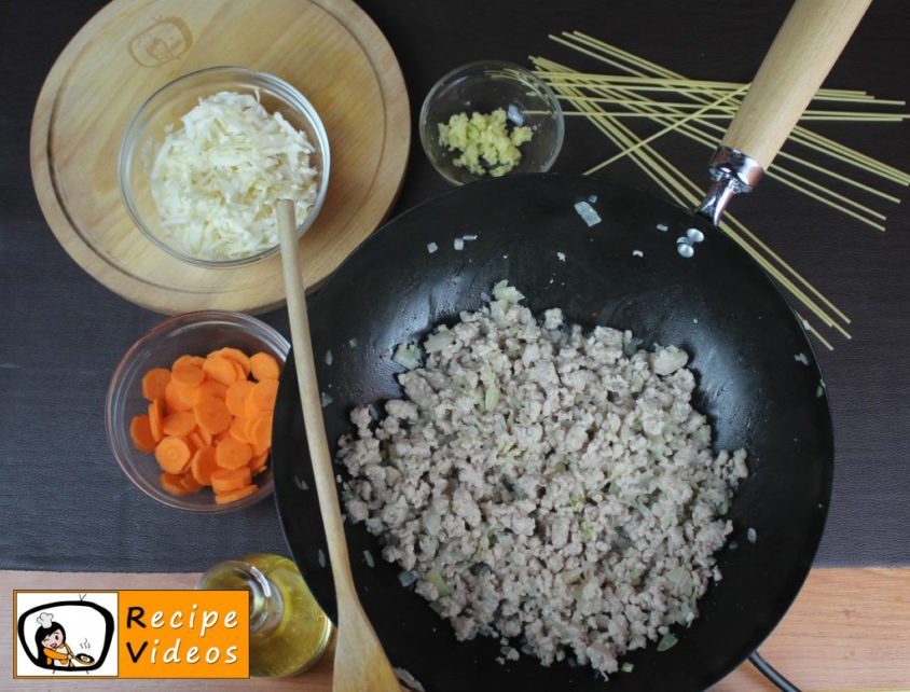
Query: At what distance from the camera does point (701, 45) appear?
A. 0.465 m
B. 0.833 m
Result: B
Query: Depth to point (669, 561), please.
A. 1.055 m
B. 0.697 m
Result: B
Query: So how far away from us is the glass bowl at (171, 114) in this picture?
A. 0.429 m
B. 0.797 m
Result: B
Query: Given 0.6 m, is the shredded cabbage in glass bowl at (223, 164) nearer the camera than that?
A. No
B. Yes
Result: A
